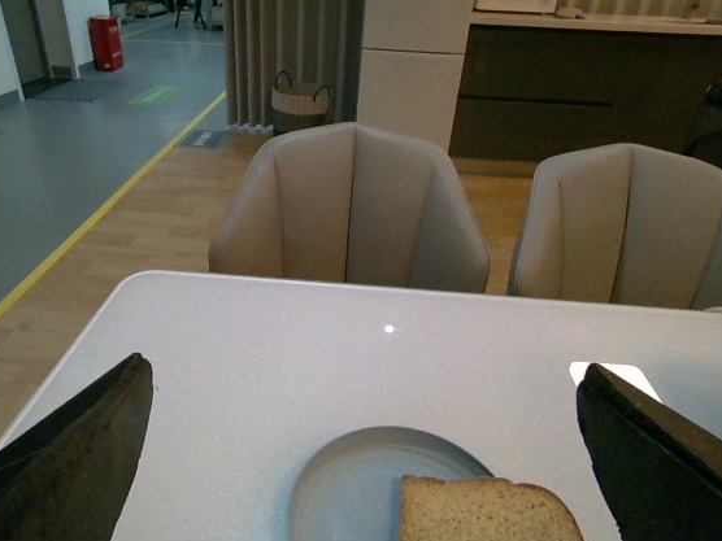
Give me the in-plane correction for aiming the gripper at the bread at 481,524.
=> Right 12.3 centimetres / down 31.1 centimetres
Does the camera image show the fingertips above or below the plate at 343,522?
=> Above
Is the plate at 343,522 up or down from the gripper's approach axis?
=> Down
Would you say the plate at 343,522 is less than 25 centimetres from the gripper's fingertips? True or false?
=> False
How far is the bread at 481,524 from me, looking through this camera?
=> About 40.7 centimetres
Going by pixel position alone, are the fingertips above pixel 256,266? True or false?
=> False
